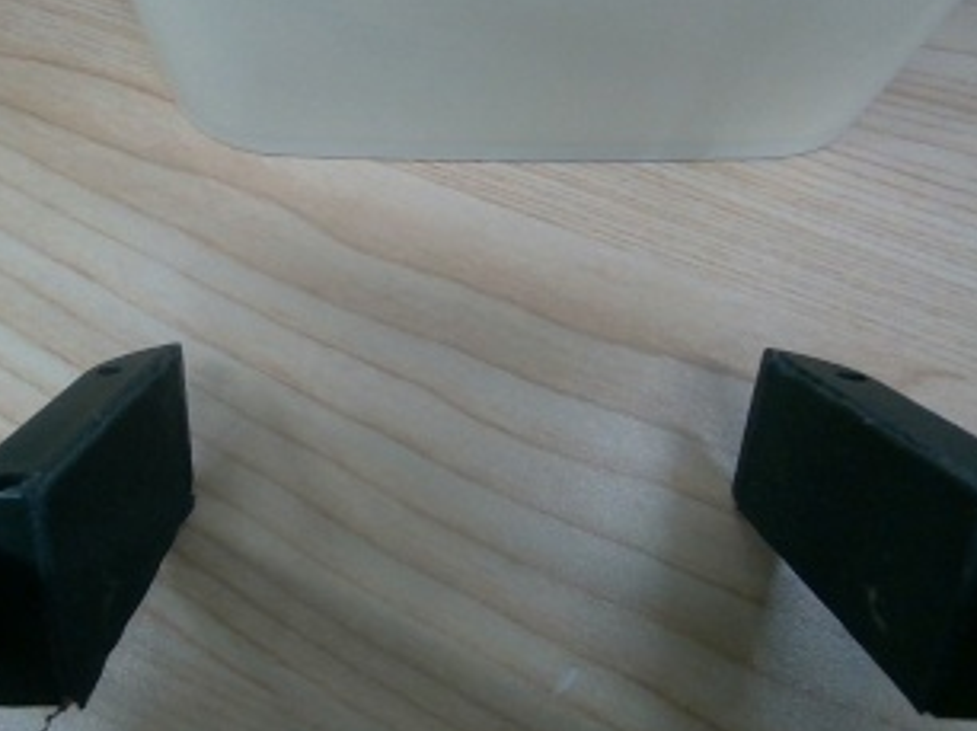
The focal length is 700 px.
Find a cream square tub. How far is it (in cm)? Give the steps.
Position in the image: (550, 59)
Opposite edges: (167, 68), (898, 68)
Apparent size = 898 - 167 = 731 px
Real size ≈ 12.3 cm
Depth = focal length * real size / apparent size = 700 * 12.3 / 731 = 11.8 cm
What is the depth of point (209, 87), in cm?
11.9
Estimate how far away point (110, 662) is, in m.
0.092
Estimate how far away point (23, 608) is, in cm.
6.1
